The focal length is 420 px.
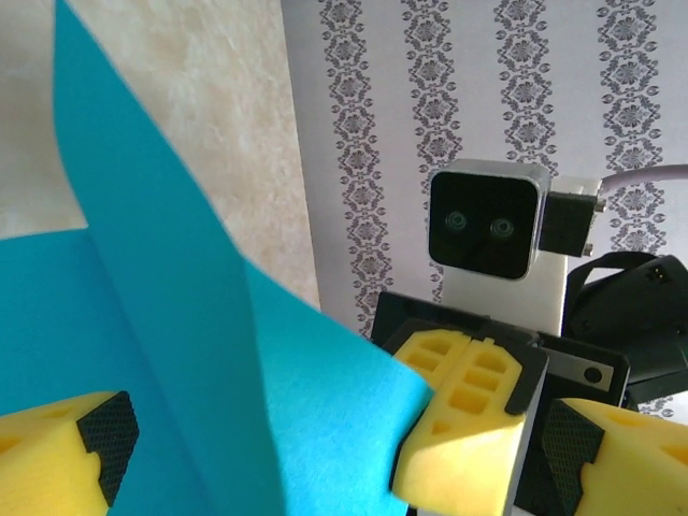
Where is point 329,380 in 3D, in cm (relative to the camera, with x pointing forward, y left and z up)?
(9.4, 0.2, -2.6)

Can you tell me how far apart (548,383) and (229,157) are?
36.7cm

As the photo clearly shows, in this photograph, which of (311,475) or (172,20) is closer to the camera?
(311,475)

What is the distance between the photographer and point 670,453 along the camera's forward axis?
0.226ft

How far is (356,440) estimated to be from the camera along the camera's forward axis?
99mm

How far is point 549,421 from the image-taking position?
0.303 feet

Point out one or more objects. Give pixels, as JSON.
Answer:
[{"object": "sheet", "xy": [204, 356]}]

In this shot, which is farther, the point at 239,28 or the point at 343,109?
the point at 343,109

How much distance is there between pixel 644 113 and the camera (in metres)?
0.591

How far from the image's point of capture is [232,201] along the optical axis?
1.419ft

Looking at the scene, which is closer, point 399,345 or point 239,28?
point 399,345

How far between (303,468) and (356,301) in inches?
25.54

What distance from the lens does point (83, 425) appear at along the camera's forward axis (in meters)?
0.076

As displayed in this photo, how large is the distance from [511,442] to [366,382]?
48 millimetres

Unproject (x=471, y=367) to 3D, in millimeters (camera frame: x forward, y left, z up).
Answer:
(139, -44, -35)

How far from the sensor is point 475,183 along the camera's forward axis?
0.161 meters

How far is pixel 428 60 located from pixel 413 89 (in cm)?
4.8

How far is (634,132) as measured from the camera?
0.597 m
